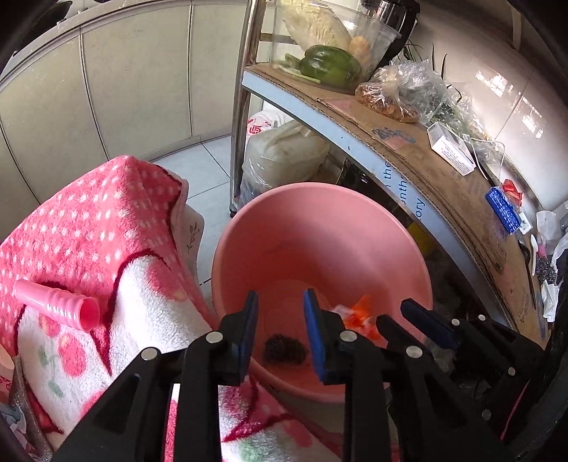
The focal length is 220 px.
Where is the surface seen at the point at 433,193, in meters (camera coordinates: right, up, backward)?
(0.164, 0.052, -0.193)

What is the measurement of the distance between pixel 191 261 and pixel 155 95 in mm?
746

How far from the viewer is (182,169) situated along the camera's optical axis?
0.843 m

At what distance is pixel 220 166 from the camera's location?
0.888 meters

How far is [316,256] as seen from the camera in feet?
1.127

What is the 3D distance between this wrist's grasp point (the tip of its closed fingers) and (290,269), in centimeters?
23.2

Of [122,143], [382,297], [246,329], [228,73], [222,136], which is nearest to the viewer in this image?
[246,329]

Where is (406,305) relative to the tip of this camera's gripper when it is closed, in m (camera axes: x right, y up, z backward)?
(0.096, -0.014, -0.013)

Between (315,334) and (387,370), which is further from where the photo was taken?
(315,334)

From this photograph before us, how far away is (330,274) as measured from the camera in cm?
36.5

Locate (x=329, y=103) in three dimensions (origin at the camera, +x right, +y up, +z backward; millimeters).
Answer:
(66, 192, -257)

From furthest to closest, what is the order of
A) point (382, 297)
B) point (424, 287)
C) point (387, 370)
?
1. point (382, 297)
2. point (424, 287)
3. point (387, 370)

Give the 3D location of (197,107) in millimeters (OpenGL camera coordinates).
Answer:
(-362, 572, -753)

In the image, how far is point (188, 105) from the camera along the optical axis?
71.9cm

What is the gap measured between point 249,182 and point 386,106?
1.148 ft

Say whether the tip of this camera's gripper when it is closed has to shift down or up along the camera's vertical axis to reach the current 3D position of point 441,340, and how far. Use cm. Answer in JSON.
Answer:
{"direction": "down", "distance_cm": 2.7}

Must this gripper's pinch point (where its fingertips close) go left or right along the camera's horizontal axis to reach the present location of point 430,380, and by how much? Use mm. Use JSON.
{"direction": "right", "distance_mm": 52}

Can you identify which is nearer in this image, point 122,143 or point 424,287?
point 424,287

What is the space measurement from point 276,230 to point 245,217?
71 millimetres

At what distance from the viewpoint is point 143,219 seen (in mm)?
140

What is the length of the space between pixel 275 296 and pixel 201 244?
0.417m

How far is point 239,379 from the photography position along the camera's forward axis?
62 millimetres

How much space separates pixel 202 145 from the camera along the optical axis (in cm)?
94.4

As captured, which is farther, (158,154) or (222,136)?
(222,136)

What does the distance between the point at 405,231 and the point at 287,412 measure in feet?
0.725

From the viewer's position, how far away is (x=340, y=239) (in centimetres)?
30.3
